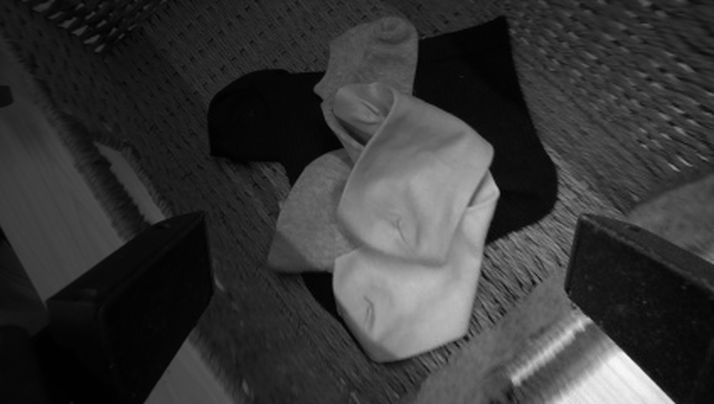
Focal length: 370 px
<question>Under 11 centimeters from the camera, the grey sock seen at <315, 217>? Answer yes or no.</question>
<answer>No.</answer>
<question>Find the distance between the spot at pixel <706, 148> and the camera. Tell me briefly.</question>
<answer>Roughly 19.4 centimeters from the viewpoint.</answer>
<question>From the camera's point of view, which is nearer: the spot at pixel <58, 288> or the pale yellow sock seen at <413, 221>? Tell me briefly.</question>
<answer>The pale yellow sock seen at <413, 221> sits closer.</answer>
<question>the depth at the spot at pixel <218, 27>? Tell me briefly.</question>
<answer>About 30.9 centimeters.</answer>
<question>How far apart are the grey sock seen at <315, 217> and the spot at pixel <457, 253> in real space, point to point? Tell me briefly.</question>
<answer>Around 9.3 centimeters, point to point.</answer>
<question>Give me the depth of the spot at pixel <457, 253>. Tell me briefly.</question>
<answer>Approximately 23.3 centimeters.</answer>
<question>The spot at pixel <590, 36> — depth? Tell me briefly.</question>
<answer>20.6 centimeters from the camera.</answer>
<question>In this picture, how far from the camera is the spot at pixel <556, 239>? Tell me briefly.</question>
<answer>About 23.9 centimeters.</answer>
